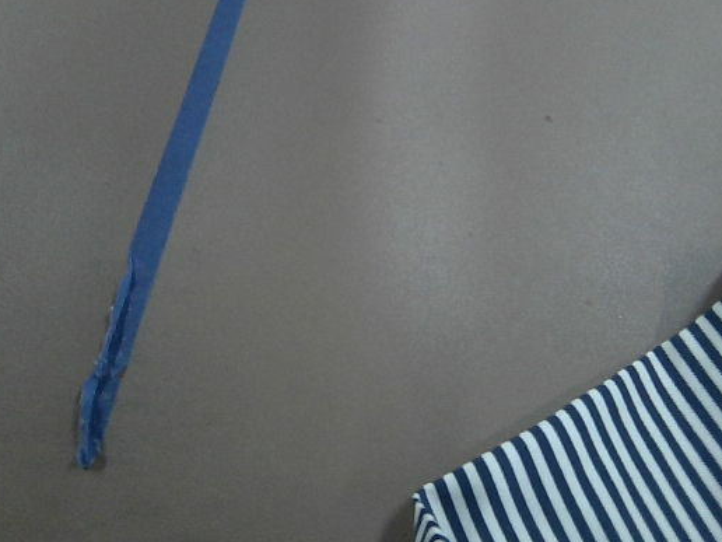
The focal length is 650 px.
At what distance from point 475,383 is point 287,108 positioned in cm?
11.2

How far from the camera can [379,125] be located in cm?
22.5

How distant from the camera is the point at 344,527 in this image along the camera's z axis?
0.554ft

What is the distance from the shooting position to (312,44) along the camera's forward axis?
0.24m

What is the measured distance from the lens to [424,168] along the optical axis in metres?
0.22

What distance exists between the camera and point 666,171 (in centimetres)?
22.7

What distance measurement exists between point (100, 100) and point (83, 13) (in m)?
0.04

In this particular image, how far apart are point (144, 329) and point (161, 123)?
0.237ft

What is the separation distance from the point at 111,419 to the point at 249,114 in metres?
0.11

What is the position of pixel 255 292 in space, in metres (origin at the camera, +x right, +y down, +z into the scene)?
(-0.031, 0.006, 0.195)

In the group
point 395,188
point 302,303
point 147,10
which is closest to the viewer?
point 302,303

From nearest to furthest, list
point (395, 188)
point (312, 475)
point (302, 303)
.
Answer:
point (312, 475), point (302, 303), point (395, 188)

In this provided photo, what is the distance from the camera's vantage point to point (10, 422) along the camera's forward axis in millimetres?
174

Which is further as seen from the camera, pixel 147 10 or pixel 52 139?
pixel 147 10

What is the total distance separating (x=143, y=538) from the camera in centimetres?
16.4

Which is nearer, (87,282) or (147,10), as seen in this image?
(87,282)

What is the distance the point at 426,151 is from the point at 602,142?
6.5 cm

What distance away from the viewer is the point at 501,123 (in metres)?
0.23

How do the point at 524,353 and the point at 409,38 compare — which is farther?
the point at 409,38

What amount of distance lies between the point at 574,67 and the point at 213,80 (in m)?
0.13

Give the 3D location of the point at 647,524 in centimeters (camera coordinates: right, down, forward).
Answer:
(7.7, 6.8, 17.1)

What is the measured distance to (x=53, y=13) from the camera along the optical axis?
235mm

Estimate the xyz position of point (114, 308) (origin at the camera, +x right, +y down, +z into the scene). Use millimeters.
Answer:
(-70, 11, 188)
